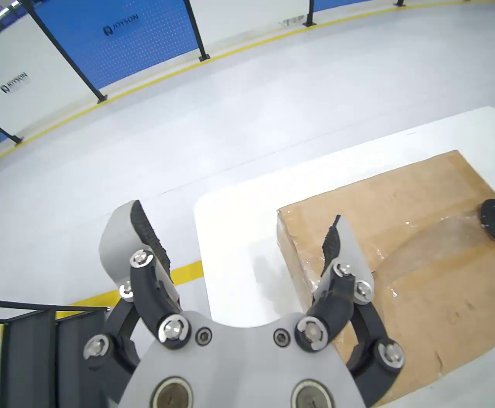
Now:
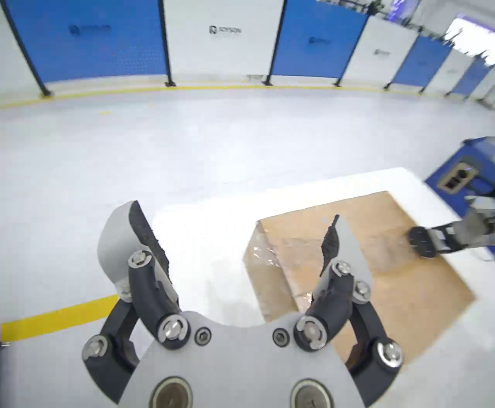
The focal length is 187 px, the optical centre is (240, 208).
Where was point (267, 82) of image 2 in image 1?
[308, 23]
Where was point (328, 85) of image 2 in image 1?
[388, 7]
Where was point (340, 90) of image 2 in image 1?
[404, 10]
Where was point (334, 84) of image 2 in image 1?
[395, 4]
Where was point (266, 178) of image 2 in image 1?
[316, 140]
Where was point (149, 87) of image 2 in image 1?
[186, 66]
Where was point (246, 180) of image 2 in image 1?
[294, 146]
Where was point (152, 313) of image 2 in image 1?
on the gripper
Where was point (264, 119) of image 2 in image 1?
[310, 70]
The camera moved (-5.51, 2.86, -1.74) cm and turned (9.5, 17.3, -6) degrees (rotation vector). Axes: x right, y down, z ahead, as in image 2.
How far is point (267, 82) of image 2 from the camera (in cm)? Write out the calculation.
Match in image 1: (308, 23)
Lens distortion: too large to triangulate
Estimated depth: about 279.4 cm
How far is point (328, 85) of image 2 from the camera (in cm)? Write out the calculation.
Match in image 1: (388, 7)
Lens distortion: too large to triangulate
Estimated depth: about 325.3 cm
